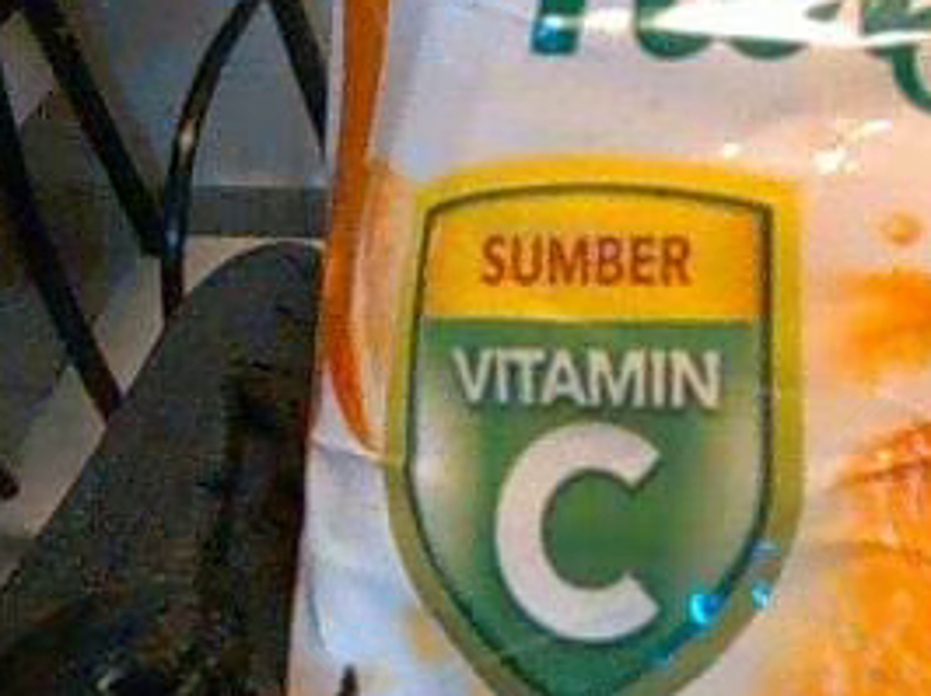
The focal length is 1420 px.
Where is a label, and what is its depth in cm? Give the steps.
Pixel: (600, 368)
Edges: (397, 454), (796, 454)
Span in pixels = 796 - 397 = 399 px
Real span: about 1.7 cm
Depth = focal length * real span / span in pixels = 1420 * 1.7 / 399 = 6.1 cm
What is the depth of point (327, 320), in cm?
6.6
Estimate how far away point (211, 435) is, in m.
0.069
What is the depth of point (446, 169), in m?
0.062
